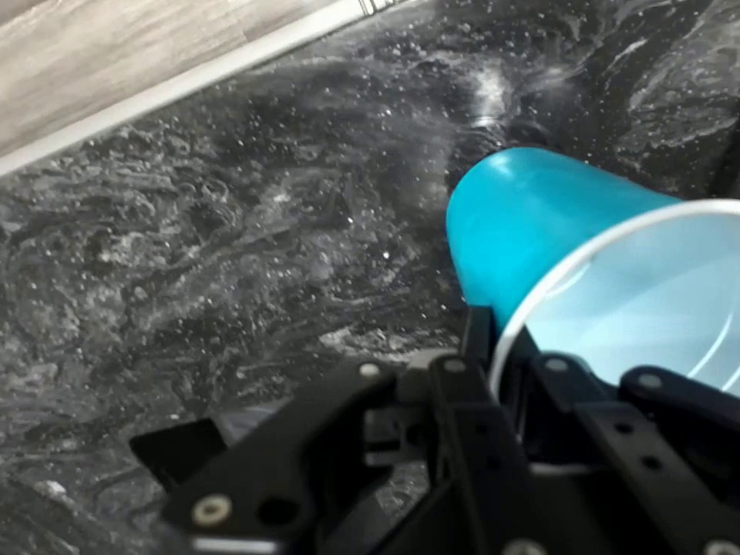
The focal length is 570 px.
Q: Assess if the surface at [511, 494] is at a larger distance from the camera than the surface at [213, 179]. Reply YES or NO.
A: NO
Q: depth from camera for the dark marbled countertop @ [192, 253]
Roughly is fine. Reply in plain English.
A: Measured from the camera, the dark marbled countertop @ [192, 253] is 30 centimetres away.
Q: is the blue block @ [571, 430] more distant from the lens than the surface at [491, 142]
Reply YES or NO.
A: I'd need a view that shows the blue block, and this one doesn't.
